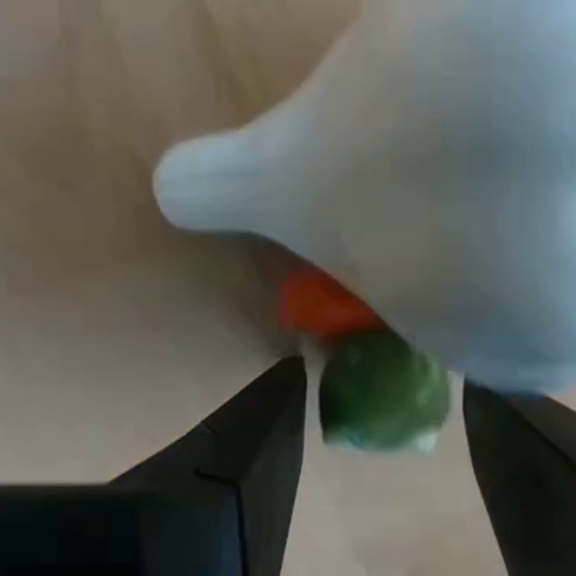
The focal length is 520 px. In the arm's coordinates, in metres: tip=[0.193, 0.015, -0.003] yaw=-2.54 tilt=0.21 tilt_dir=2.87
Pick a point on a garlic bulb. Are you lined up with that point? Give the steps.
Garlic bulb: at (479, 167)
Going straight down, the gripper lands at: (393, 377)
Gap right in the image ≈ -0.002 m
Gap up in the image ≈ 0.056 m
Image right, in the arm's axes = (cos(yaw), sin(yaw)) = (cos(-2.54), sin(-2.54)) = (-0.824, -0.566)
Image up, in the arm's axes = (-sin(yaw), cos(yaw)) = (0.566, -0.824)
Move = gap right * image right + gap up * image up = -0.002 * (-0.824, -0.566) + 0.056 * (0.566, -0.824) = (0.033, -0.045) m
New position = tip + move = (0.193, 0.015) + (0.033, -0.045) = (0.226, -0.030) m
Length of the move = sqrt(0.033^2 + (-0.045)^2) = 0.056 m
Lined up (within 0.02 m)? 0.056 >= 0.02, so no
